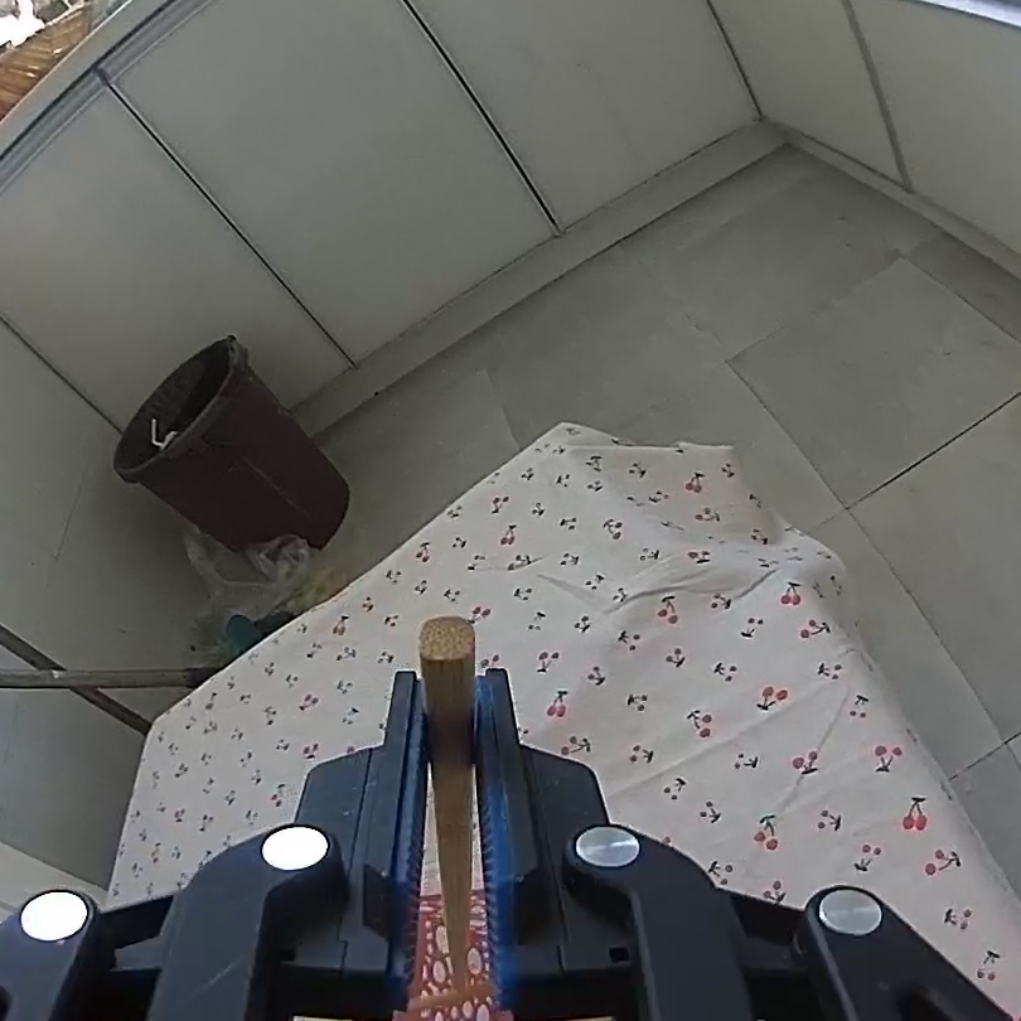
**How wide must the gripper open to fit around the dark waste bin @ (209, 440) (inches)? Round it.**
About 9 in

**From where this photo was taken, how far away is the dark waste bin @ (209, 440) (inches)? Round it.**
About 39 in

